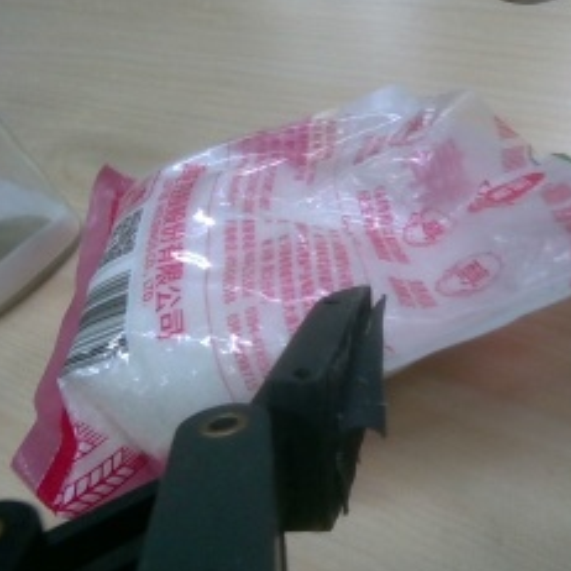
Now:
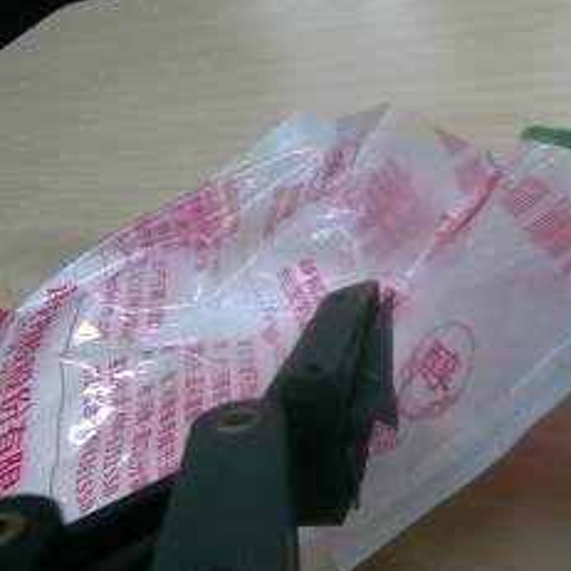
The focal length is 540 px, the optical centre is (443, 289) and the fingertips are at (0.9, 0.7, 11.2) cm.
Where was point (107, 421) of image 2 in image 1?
[241, 256]
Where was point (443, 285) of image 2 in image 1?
[482, 228]
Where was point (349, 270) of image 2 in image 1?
[410, 200]
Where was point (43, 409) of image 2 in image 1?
[195, 239]
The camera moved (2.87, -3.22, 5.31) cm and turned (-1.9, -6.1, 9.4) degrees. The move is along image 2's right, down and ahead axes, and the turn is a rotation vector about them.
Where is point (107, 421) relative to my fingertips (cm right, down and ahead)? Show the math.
In image 1: (241, 256)
Lens distortion: small
Corrected for the turn = (241, 256) rotated by (1.9, 6.1, -9.4) degrees = (300, 267)
Parallax in x = 300 - 107 = 193 px
Pixels from centre = 300 - 443 = -143 px
Depth = (focal length * move right - pixels from centre * move ahead) / parallax = (540 * 2.87 - (-143) * 5.31) / 193 = (1549.8 - (-759.33)) / 193 = 2309.13 / 193 = 12.0 cm
Right of the camera = (x - centre x) * depth / focal length = (107 - 443) * 12.0 / 540 = -7.5 cm
Down from the camera = (y - centre y) * depth / focal length = (421 - 289) * 12.0 / 540 = 2.9 cm
Offset = (right, down, depth) - fingertips = (-7.5, 2.9, 12.0) - (0.9, 0.7, 11.2) = (-8.4, 2.2, 0.8) cm
If I closed now, would that point be between the fingertips? no
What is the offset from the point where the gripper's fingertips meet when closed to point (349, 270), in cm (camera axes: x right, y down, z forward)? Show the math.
In image 1: (410, 200)
Lens distortion: small
Corrected for the turn = (410, 200) rotated by (1.9, 6.1, -9.4) degrees = (452, 184)
Parallax in x = 452 - 349 = 103 px
Pixels from centre = 452 - 443 = 9 px
Depth = (focal length * move right - pixels from centre * move ahead) / parallax = (540 * 2.87 - 9 * 5.31) / 103 = (1549.8 - 47.79) / 103 = 1502.01 / 103 = 14.6 cm
Right of the camera = (x - centre x) * depth / focal length = (349 - 443) * 14.6 / 540 = -2.5 cm
Down from the camera = (y - centre y) * depth / focal length = (270 - 289) * 14.6 / 540 = -0.5 cm
Offset = (right, down, depth) - fingertips = (-2.5, -0.5, 14.6) - (0.9, 0.7, 11.2) = (-3.4, -1.2, 3.4) cm
If I closed now, would that point be between the fingertips? no
